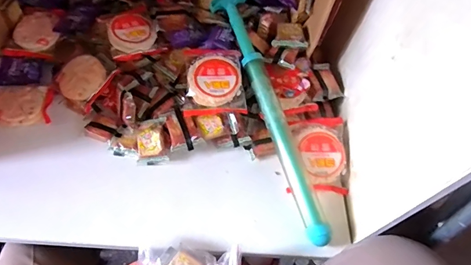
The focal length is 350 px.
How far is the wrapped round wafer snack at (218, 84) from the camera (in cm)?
53.1
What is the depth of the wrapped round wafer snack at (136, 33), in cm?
58.0
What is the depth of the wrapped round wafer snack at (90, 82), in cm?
58.5
